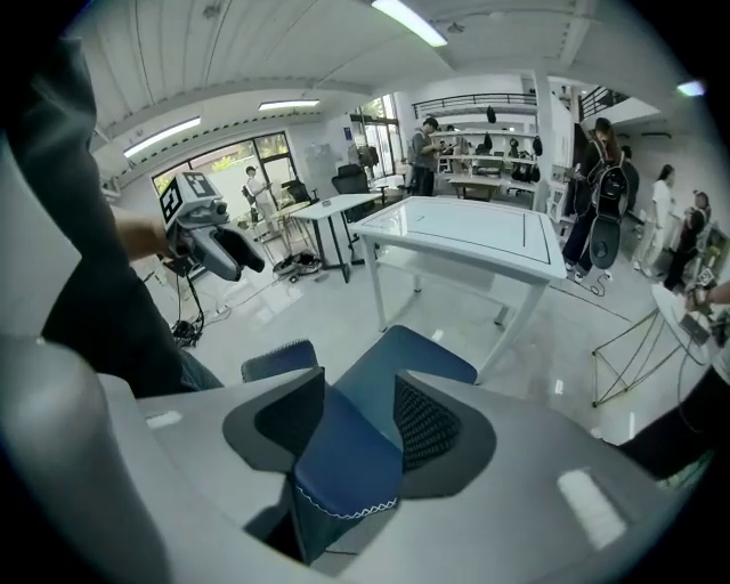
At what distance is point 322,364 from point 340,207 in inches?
48.71

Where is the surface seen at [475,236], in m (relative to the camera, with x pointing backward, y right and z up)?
(-0.491, 0.367, 0.164)

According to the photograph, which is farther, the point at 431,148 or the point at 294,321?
the point at 431,148

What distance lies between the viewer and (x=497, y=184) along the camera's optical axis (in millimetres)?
1777

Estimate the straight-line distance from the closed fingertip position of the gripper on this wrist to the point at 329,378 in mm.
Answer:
1083

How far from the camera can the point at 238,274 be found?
0.655ft

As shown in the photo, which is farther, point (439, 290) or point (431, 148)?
point (431, 148)

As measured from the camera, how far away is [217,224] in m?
0.221

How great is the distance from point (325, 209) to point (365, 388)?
4.587 feet

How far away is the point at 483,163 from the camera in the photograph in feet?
8.122

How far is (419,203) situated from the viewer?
2.898 feet

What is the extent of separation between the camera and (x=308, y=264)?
2.162m

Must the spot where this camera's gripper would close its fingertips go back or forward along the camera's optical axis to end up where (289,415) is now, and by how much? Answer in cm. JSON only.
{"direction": "back", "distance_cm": 4.0}

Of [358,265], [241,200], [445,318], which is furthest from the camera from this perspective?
[241,200]

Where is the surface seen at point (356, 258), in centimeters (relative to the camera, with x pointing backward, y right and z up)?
(-213.6, -7.5, 35.8)

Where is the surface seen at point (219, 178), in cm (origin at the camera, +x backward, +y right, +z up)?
(-300.6, -343.1, 260.6)

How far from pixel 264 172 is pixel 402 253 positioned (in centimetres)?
485.3

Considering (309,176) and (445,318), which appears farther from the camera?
(309,176)

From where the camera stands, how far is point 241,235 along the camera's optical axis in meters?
0.248

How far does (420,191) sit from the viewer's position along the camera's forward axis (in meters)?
2.570

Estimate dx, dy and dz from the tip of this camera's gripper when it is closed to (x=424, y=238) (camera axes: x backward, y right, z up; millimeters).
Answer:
(-435, 214, 212)

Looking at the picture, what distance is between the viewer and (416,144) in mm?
2068

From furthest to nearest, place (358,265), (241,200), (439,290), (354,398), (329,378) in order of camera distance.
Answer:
(241,200), (358,265), (439,290), (329,378), (354,398)

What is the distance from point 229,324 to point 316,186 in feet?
13.696

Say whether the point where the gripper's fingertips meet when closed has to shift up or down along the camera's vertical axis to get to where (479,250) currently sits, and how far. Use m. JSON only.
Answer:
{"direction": "up", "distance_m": 0.157}

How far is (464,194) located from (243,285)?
12.025ft

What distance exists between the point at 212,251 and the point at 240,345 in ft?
5.351
